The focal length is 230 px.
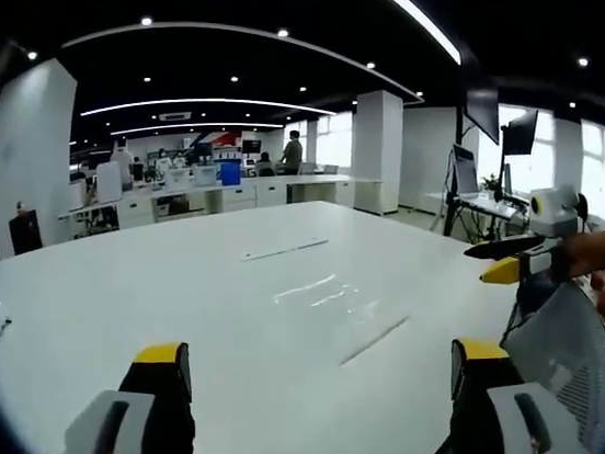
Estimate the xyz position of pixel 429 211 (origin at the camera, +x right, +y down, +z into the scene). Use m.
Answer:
(2.830, -0.380, 4.660)

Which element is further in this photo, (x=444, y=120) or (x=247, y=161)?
(x=247, y=161)

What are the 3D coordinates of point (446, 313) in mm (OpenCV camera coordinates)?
(274, 164, 360)

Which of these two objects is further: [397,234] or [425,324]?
[397,234]

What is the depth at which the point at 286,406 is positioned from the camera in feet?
0.680

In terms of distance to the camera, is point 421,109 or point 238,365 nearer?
point 238,365

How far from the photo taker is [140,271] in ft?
1.664

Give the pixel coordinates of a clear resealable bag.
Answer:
(340,318)

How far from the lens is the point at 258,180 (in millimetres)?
3059

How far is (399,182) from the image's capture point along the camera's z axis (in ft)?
15.351

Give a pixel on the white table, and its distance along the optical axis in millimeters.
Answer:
(126, 291), 409 millimeters

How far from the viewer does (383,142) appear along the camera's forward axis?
418.8cm

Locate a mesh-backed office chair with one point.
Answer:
[570,356]

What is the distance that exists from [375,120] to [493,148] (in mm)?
2528

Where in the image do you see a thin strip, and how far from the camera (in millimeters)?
(285,250), 678 millimeters

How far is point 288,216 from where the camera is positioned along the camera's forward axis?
108.1 cm

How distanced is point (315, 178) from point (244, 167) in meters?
2.507

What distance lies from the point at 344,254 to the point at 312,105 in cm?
601.2

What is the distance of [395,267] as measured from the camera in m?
0.568

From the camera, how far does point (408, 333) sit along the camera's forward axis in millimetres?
322

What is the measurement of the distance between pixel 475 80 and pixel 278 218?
3.629 feet
